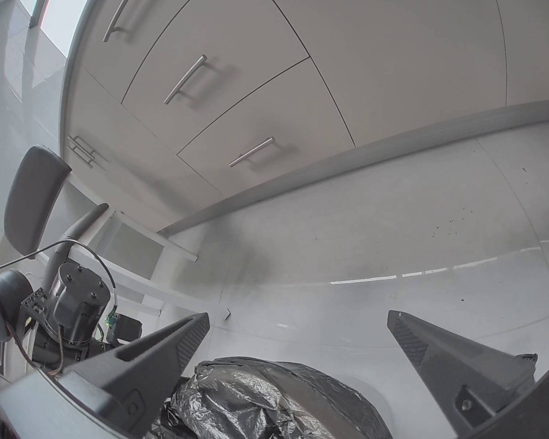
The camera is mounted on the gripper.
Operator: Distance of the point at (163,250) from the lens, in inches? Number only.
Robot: 44.9
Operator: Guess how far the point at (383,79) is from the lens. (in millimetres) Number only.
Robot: 267
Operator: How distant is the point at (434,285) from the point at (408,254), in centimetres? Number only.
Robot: 7.7
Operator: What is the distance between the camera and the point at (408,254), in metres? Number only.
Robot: 0.305
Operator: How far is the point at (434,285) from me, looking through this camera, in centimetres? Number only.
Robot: 24.7
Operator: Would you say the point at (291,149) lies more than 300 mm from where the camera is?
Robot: Yes.
